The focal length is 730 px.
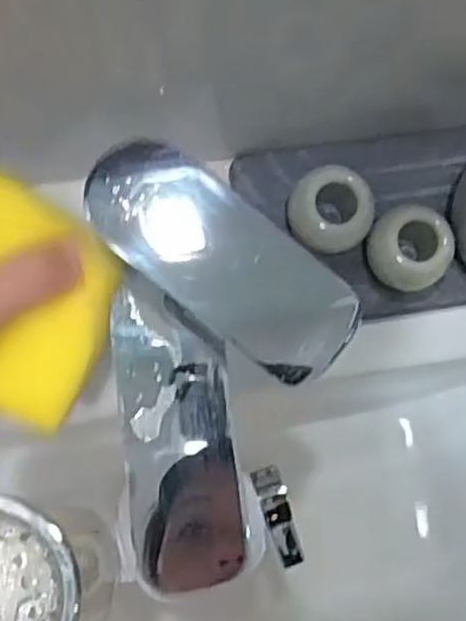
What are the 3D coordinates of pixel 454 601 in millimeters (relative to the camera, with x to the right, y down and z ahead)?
(136, 179, 436)

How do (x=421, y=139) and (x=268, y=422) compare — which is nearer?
(x=421, y=139)

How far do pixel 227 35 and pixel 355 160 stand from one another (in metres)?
0.095

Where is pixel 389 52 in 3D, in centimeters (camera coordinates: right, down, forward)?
(8.4, -13.8, 38.7)

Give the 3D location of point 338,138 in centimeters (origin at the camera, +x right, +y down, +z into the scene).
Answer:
(5.8, -9.4, 39.9)

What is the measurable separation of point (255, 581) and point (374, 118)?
1.005ft

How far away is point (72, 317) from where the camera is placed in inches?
10.30

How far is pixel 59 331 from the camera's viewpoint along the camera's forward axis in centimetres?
26.1

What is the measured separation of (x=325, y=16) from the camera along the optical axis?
0.389 metres

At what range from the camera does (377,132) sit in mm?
395

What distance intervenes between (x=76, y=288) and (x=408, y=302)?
7.98 inches

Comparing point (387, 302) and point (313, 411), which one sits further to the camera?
point (313, 411)

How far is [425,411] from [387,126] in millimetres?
185

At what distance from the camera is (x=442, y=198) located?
397 mm

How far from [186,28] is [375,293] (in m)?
0.173

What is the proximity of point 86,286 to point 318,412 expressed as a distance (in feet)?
0.863

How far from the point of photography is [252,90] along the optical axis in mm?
399

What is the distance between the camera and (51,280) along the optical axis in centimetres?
25.8

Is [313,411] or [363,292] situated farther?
[313,411]

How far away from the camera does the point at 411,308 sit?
39.8 centimetres

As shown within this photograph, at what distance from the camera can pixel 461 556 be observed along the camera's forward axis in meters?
0.441
